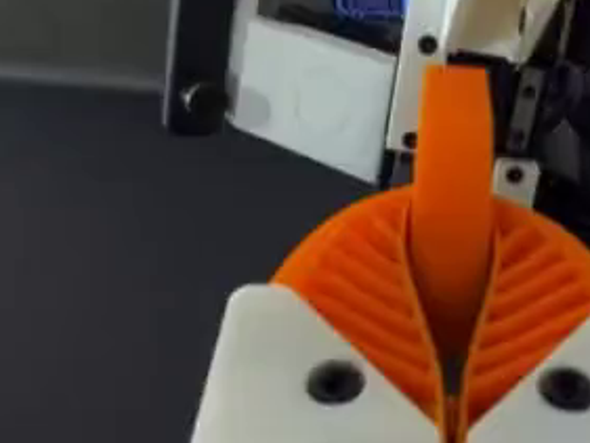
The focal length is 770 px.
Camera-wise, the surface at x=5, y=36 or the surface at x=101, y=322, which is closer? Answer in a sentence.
The surface at x=101, y=322 is nearer.
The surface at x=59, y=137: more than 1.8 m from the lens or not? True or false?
True
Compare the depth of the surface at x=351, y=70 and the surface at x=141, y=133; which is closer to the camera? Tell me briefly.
The surface at x=351, y=70, it seems.
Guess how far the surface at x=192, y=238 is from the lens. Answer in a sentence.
I'd estimate 3.23 m.
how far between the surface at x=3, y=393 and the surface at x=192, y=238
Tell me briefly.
0.86 m
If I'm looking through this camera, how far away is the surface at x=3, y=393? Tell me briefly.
Estimated at 2.81 m.
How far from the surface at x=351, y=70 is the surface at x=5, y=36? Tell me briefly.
Straight line: 3.74 m.
